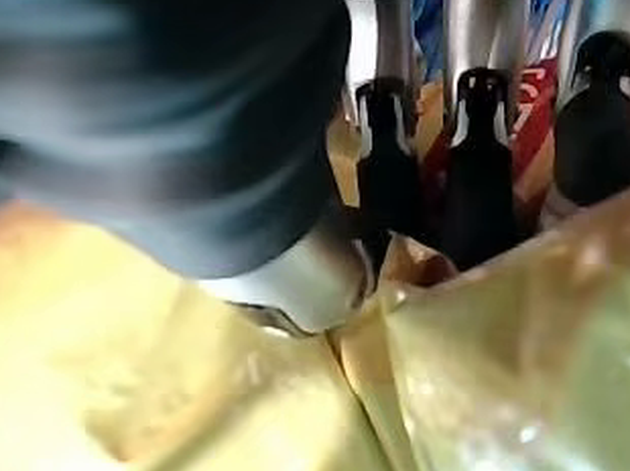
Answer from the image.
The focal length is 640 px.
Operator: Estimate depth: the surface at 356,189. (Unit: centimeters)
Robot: approx. 15.6 cm
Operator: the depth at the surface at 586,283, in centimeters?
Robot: approx. 8.7 cm
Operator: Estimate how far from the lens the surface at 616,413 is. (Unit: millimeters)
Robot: approx. 82 mm
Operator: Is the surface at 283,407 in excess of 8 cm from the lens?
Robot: yes
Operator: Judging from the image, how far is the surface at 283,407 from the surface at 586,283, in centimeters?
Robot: approx. 6.3 cm
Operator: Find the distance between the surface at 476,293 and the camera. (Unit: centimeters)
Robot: approx. 9.8 cm
